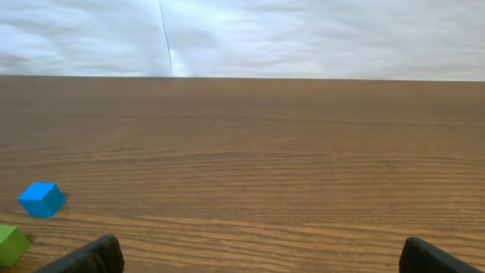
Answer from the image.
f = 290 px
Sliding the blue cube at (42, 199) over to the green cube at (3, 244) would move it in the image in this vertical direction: down.
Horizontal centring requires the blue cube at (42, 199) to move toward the right.
